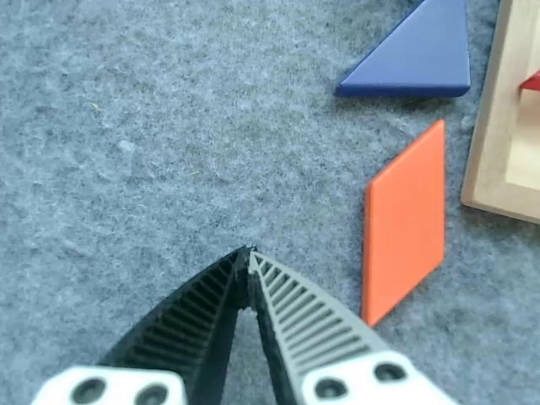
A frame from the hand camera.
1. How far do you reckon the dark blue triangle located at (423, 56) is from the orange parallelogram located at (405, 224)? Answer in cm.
5.8 centimetres.
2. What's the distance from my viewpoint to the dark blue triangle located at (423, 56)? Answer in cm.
13.1 centimetres.
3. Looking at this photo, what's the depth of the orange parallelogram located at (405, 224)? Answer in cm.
12.7 centimetres.
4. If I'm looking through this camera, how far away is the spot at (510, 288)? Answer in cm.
13.4 centimetres.
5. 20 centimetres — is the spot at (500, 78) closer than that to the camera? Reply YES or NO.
YES.
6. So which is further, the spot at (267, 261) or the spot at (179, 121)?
The spot at (179, 121).
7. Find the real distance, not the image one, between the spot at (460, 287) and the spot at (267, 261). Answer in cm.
7.0 centimetres.
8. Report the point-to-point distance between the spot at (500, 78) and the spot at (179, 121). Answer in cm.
11.3 centimetres.
